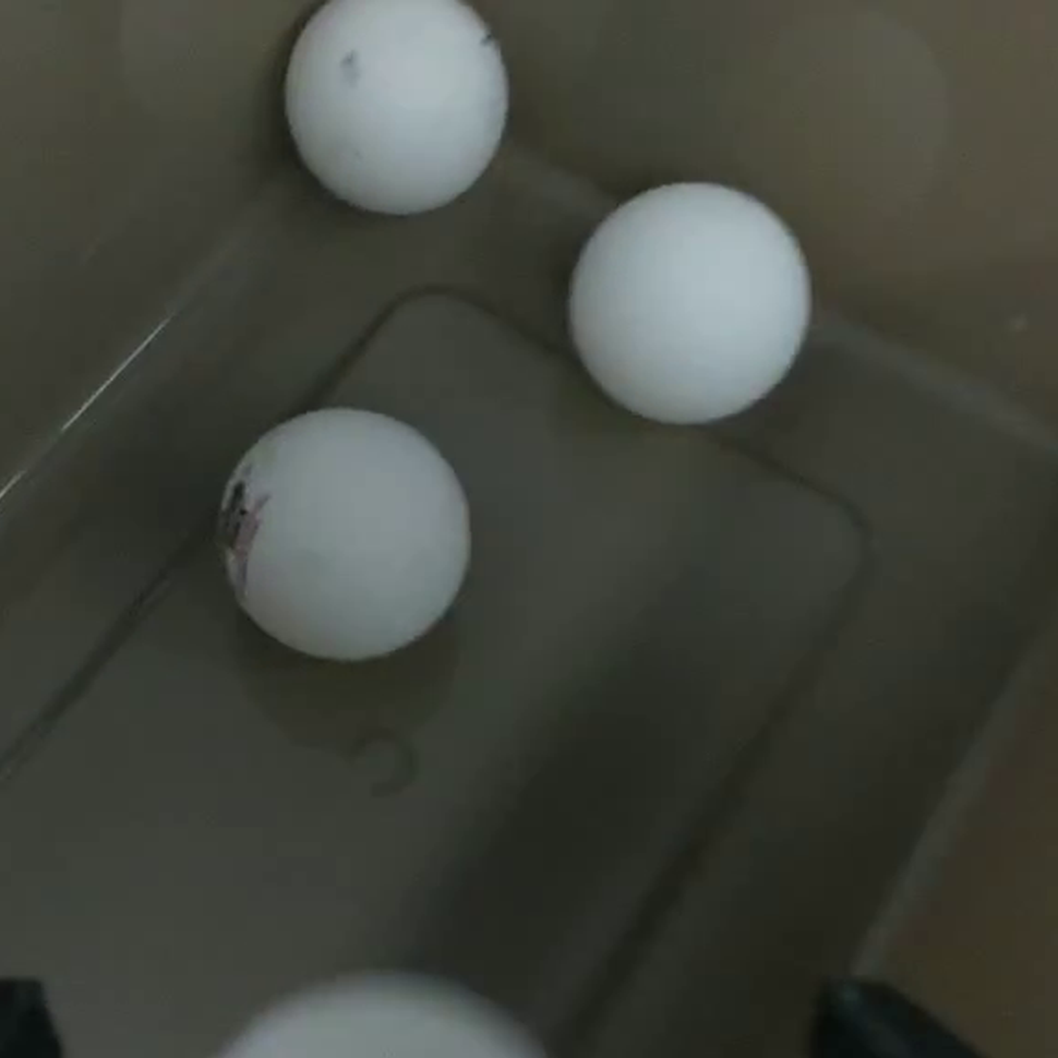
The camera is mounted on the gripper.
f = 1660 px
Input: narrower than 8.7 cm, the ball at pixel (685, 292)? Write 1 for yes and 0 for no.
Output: 1
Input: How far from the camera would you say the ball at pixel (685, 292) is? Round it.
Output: ~28 cm
